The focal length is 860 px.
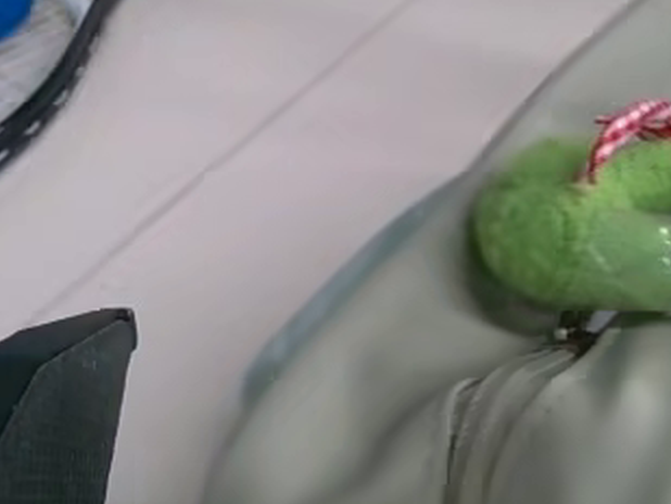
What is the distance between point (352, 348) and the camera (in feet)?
0.505

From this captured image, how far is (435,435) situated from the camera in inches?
5.35

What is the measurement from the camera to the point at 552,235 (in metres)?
0.147

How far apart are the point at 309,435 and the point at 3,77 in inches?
16.31

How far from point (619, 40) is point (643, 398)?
0.430 ft

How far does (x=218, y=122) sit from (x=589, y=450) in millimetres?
381

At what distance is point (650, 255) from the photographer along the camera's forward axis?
0.459 ft

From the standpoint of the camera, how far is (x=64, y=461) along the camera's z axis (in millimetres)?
78

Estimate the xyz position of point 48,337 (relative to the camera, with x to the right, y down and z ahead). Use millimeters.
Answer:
(-29, 9, 87)

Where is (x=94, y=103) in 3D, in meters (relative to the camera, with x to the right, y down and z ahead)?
(-0.137, -0.084, 0.490)

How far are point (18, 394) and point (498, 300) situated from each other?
0.105 metres

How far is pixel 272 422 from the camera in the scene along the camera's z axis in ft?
0.479

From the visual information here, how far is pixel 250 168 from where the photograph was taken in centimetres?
44.5

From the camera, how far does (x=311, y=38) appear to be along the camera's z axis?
0.552 metres

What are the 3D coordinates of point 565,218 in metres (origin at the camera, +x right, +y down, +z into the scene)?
(0.040, -0.006, 0.148)

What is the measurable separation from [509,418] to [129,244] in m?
0.295

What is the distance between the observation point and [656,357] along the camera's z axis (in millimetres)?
135
